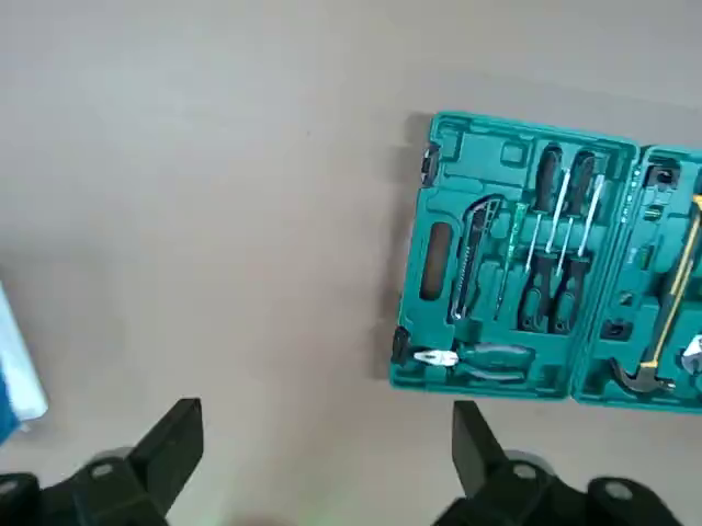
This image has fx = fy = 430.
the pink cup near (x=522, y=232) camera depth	No pink cup in view
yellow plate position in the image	Not in this picture
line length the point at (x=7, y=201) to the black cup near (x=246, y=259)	No black cup in this image
the toolbox near (x=527, y=258) z distance from camera	53.9cm
